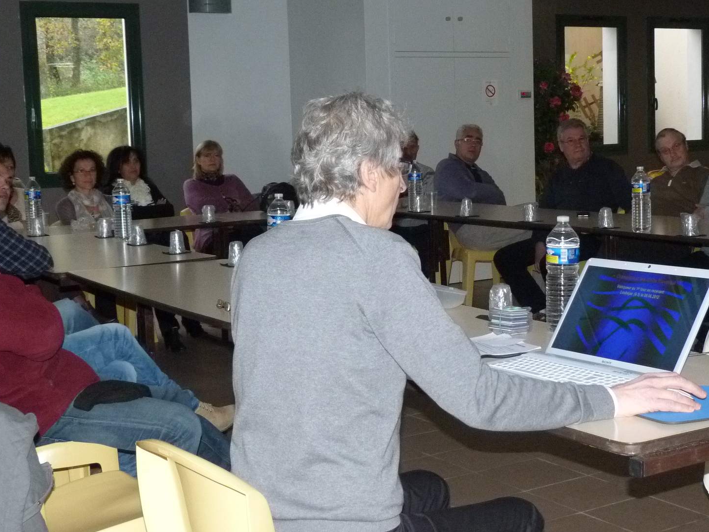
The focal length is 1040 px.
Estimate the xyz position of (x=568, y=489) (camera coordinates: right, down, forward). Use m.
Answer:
(0.75, 0.79, 3.63)

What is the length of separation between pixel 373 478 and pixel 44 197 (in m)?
7.19

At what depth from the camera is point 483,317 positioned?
298cm

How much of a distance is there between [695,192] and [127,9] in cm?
488

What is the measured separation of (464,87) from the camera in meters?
8.67

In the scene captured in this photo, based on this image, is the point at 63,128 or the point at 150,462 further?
the point at 63,128

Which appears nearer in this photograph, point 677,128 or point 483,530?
point 483,530

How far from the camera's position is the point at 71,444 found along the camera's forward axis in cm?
264

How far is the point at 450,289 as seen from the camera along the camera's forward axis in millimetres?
3163

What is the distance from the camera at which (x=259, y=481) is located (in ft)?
5.68

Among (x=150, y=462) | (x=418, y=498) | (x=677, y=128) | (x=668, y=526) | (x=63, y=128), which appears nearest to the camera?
(x=150, y=462)

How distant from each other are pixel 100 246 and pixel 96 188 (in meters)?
1.59

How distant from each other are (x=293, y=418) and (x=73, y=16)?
7332mm

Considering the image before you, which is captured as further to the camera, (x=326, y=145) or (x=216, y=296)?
(x=216, y=296)

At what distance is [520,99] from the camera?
901 cm

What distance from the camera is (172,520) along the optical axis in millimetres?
1618

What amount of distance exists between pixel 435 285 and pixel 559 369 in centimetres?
81

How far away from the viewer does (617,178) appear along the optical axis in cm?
648

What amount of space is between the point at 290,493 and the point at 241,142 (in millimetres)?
7473

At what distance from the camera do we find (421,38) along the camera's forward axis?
8.39m

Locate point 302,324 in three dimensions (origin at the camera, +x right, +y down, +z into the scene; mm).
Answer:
(-85, 96, 1700)

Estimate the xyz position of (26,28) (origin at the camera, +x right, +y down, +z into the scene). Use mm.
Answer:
(-2529, -1829, 8165)

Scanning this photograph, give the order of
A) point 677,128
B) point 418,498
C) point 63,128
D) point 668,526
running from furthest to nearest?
point 677,128 → point 63,128 → point 668,526 → point 418,498
